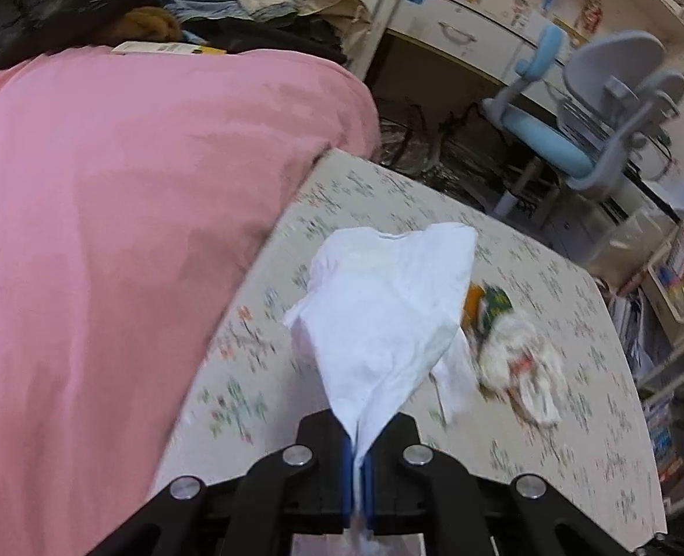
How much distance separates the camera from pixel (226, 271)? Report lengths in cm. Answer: 26.8 centimetres.
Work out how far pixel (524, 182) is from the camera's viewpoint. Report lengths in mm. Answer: 1032 millimetres.
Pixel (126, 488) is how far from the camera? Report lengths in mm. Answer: 142 millimetres.
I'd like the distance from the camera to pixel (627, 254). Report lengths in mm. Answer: 832 millimetres.
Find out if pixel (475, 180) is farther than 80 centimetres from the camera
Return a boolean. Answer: True
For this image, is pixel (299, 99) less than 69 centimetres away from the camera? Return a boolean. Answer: True
